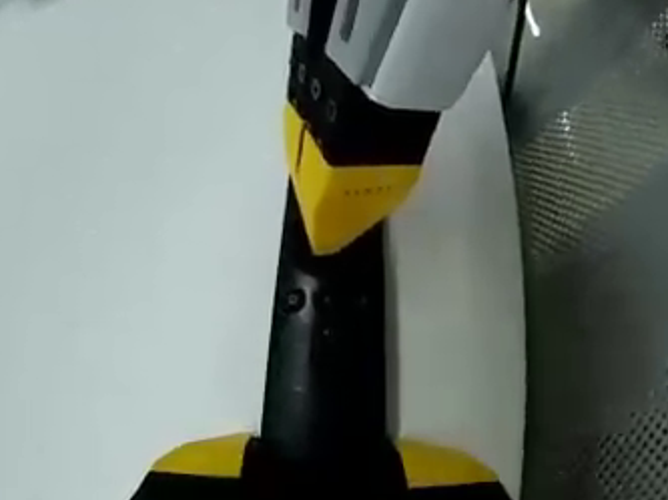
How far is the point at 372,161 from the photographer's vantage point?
10.8 cm

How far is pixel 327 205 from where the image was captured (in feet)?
0.39

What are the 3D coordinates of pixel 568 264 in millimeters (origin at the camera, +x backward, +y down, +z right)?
(-162, 7, 101)

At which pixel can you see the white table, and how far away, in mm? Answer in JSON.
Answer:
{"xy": [7, 254], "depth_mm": 167}

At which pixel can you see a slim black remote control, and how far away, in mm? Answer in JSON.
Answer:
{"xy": [319, 374], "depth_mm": 122}

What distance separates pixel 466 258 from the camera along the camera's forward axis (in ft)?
0.55

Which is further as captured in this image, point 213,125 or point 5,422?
point 213,125

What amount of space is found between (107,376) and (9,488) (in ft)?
0.23

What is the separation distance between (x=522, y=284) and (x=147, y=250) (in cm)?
15.8

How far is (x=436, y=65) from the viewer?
7.8 cm

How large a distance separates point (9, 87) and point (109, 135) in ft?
0.49

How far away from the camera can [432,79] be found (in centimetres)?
8.1

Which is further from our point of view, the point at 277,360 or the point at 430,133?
the point at 277,360

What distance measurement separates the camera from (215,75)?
233 mm

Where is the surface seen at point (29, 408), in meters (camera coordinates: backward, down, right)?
(-0.130, 0.066, -0.122)

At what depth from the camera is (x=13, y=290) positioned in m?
0.16

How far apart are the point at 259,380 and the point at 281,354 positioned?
23 millimetres

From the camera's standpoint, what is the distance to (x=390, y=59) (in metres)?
0.08

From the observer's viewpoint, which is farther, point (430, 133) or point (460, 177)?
point (460, 177)
